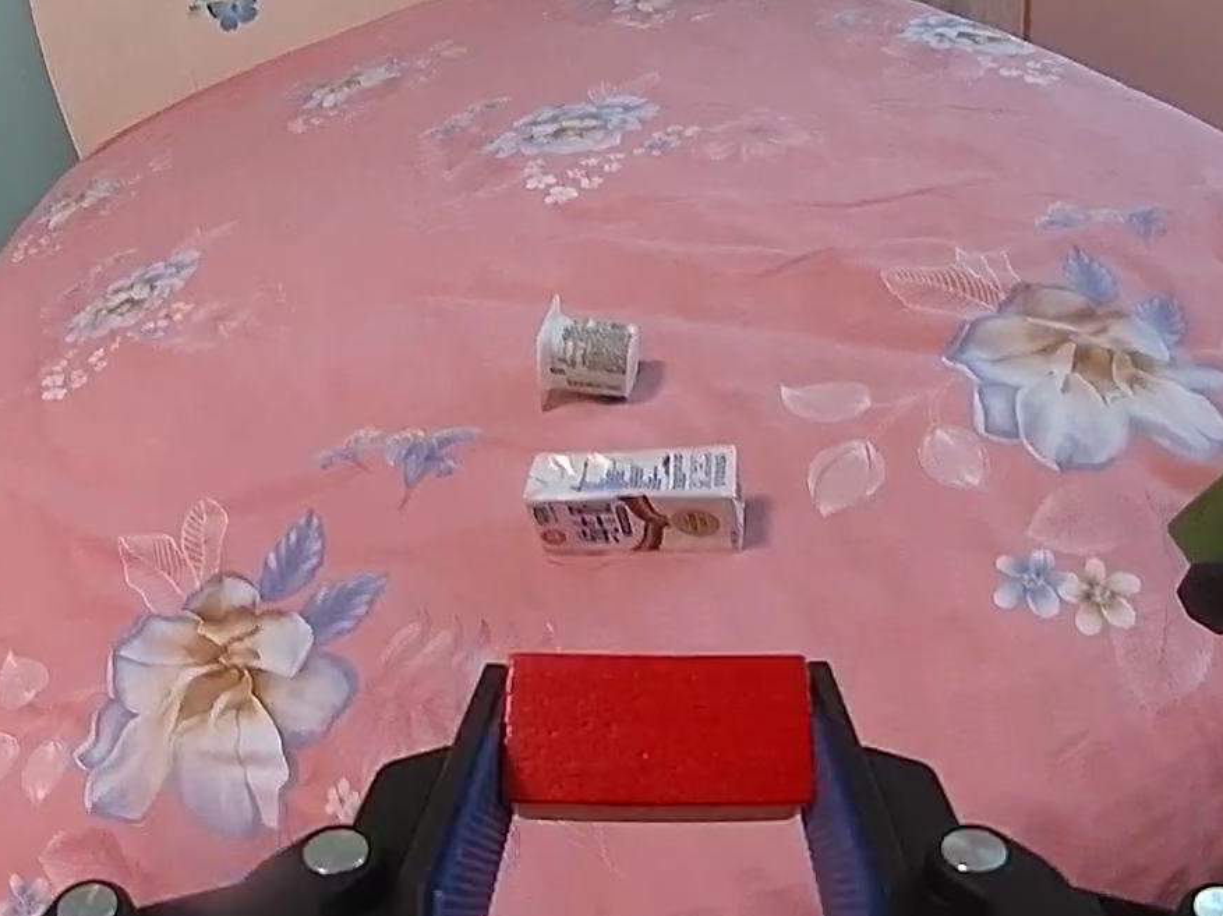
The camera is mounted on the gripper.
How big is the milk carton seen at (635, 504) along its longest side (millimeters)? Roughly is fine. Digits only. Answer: 121
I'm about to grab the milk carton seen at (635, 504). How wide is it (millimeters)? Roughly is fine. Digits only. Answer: 57
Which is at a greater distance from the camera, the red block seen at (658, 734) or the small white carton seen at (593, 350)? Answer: small white carton
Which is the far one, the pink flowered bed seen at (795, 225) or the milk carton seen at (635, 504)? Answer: pink flowered bed
